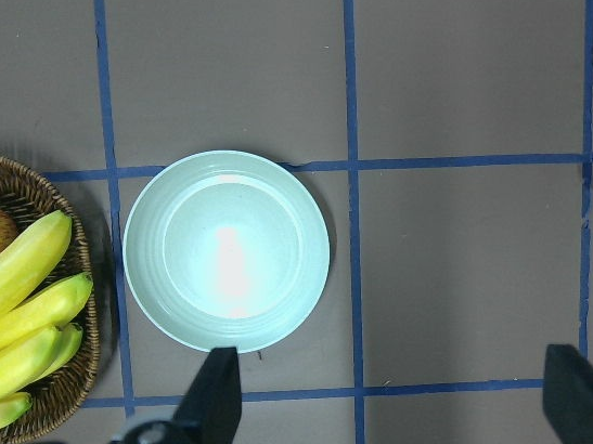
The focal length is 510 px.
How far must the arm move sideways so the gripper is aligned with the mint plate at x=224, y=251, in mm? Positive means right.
-149

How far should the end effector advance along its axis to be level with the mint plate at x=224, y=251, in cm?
34.2

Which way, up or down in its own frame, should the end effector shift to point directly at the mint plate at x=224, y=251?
down

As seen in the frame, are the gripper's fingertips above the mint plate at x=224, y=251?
no

